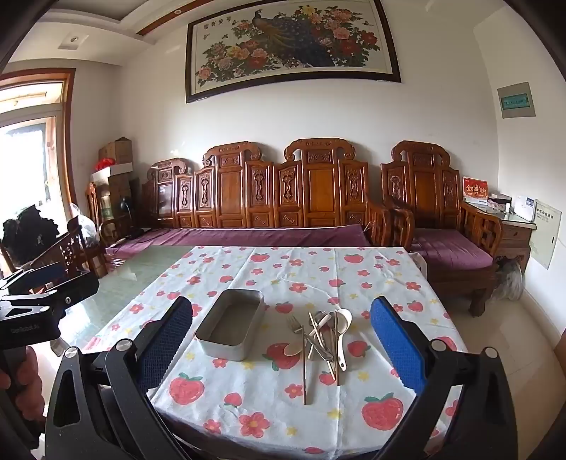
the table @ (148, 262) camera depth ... 0.9 meters
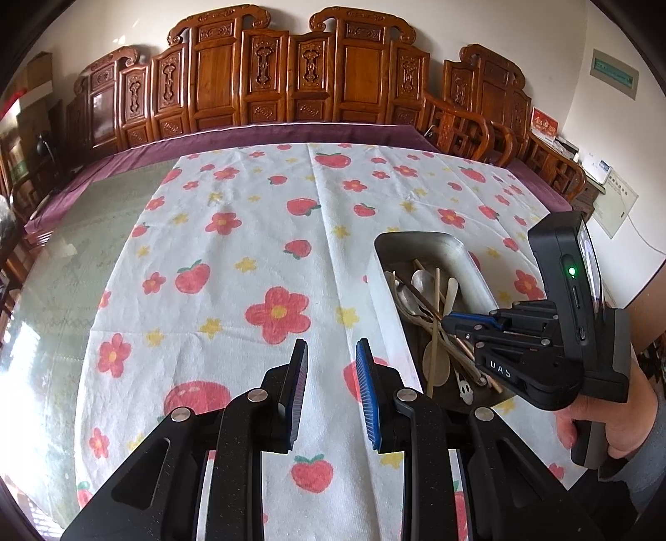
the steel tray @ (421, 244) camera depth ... 0.3 meters
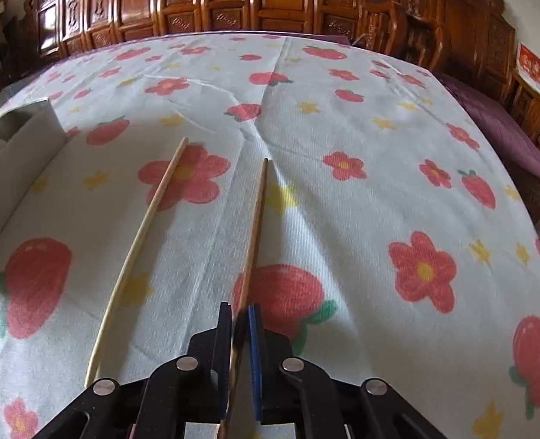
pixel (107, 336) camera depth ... 0.1 meters
